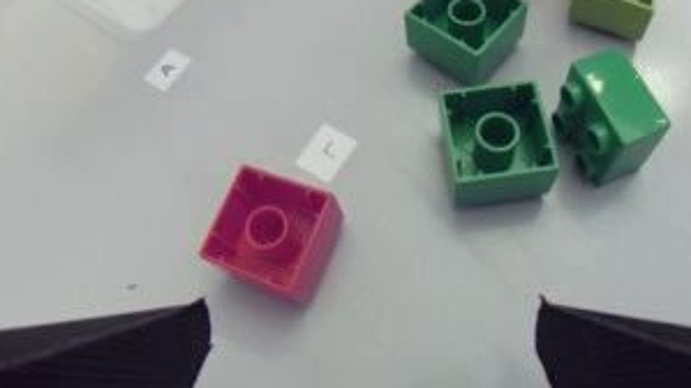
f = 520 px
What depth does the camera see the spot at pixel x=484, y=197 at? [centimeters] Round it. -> 16 cm
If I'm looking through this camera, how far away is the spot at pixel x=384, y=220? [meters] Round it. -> 0.17 m
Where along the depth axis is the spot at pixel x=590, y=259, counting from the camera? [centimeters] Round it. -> 15 cm
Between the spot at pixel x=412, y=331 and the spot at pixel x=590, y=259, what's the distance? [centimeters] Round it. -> 6 cm
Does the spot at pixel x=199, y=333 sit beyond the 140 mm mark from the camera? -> no
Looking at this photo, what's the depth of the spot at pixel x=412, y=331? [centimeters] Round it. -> 15 cm
